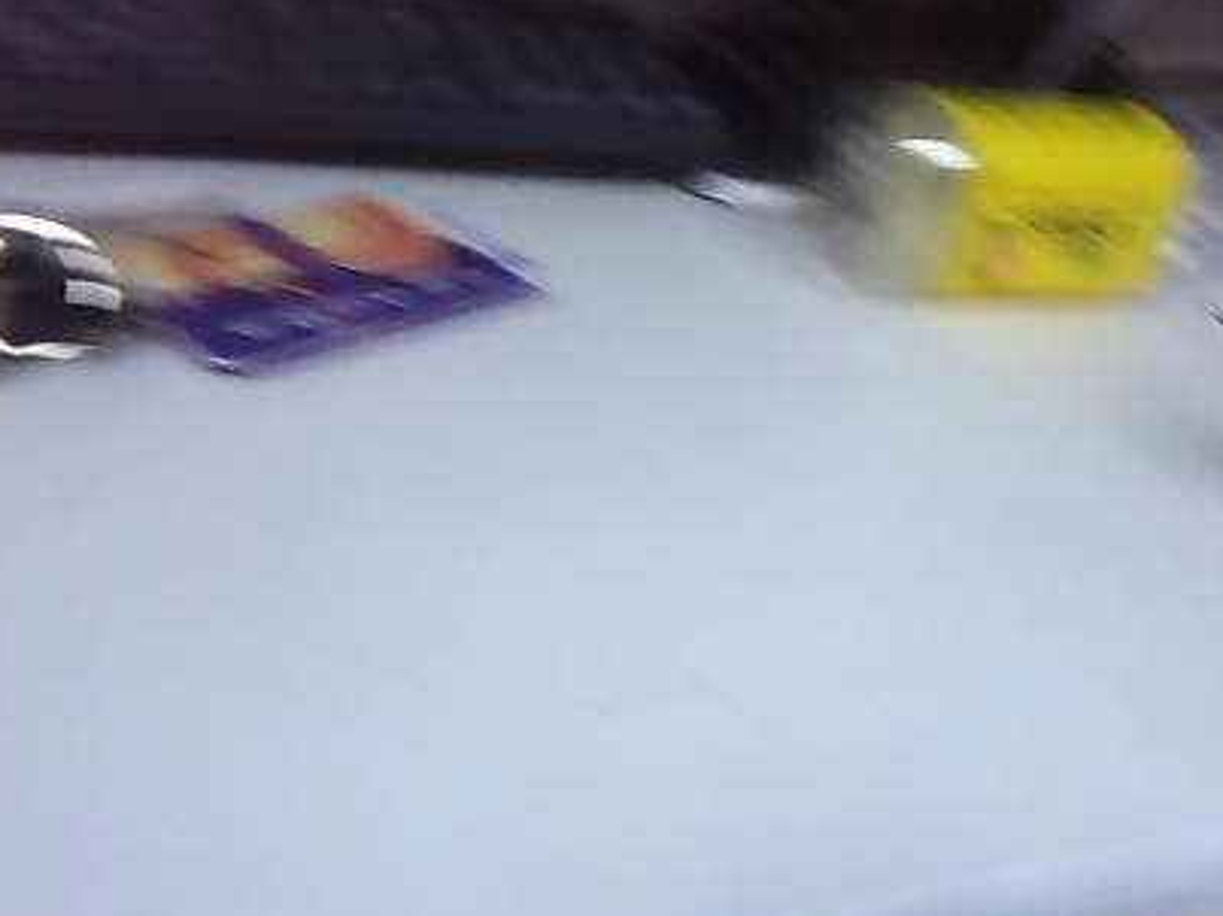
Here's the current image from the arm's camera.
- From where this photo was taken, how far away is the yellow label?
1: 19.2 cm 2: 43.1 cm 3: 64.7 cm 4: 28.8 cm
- 2
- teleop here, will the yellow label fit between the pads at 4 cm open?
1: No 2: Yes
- 1
